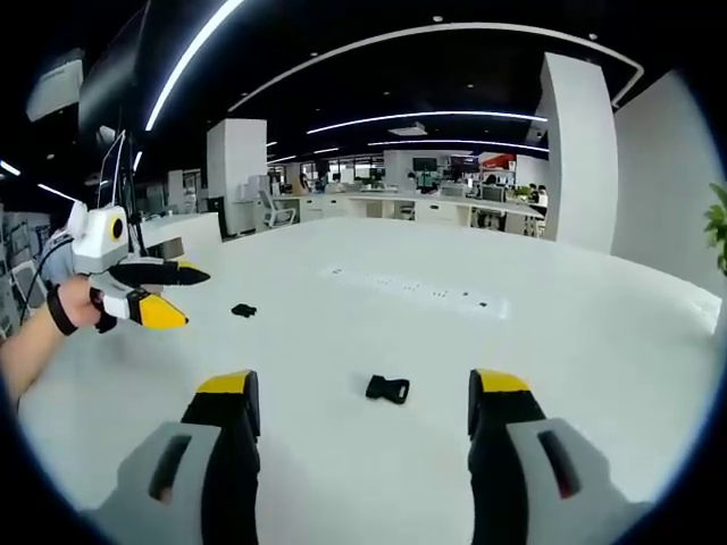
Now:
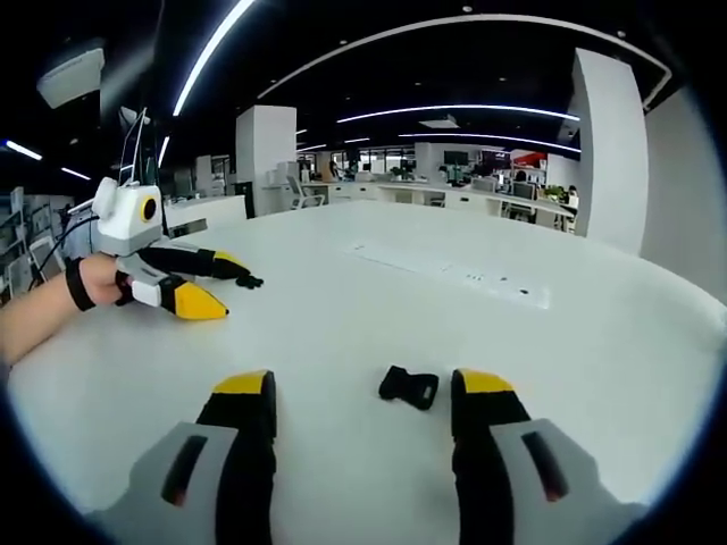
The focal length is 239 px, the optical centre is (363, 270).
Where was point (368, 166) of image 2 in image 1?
[338, 175]
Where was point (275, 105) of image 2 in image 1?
[246, 118]
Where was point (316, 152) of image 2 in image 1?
[286, 164]
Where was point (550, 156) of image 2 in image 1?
[519, 157]
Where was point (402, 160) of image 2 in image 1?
[371, 169]
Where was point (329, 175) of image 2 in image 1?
[300, 187]
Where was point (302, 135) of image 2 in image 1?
[272, 147]
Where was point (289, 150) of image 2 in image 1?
[260, 163]
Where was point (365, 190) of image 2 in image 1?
[335, 202]
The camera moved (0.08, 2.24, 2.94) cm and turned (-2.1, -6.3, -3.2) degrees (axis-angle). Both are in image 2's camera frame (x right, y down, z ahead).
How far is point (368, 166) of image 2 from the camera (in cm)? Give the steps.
Match in image 1: (338, 175)
Lens distortion: too large to triangulate
Depth ≈ 466.6 cm
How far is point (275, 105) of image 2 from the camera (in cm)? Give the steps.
Match in image 1: (246, 118)
Lens distortion: too large to triangulate
Depth ≈ 364.4 cm
